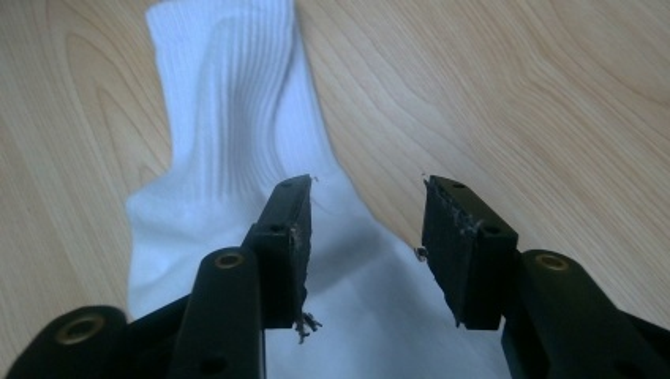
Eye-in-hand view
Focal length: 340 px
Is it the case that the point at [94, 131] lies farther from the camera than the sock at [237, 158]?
yes
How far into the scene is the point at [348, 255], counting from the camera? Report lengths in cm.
14.3
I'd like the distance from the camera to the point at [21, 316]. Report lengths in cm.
14.6
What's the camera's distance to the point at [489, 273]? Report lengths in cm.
7.2
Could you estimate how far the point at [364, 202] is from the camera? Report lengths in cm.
15.4
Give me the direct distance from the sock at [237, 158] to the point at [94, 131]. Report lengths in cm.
8.1
